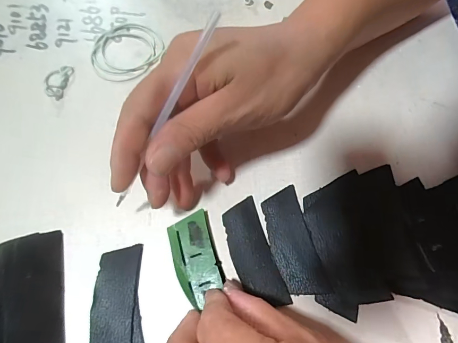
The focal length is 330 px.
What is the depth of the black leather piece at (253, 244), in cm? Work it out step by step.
Opposite edges: (235, 204), (274, 306)
True size ≈ 7.1 cm
Size in pixels = √((274 − 235)² + (306 − 204)²) = 109 px
Distance from the camera = focal length × true size / size in pixels = 330 × 7.1 / 109 = 21.5 cm
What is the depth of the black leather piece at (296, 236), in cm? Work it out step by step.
Opposite edges: (274, 194), (310, 294)
True size ≈ 7.0 cm
Size in pixels = √((310 − 274)² + (294 − 194)²) = 106 px
Distance from the camera = focal length × true size / size in pixels = 330 × 7.0 / 106 = 21.8 cm
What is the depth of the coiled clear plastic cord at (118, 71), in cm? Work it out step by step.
Opposite edges: (91, 52), (163, 52)
True size ≈ 5.9 cm
Size in pixels = 163 − 91 = 72 px
Distance from the camera = focal length × true size / size in pixels = 330 × 5.9 / 72 = 27.0 cm
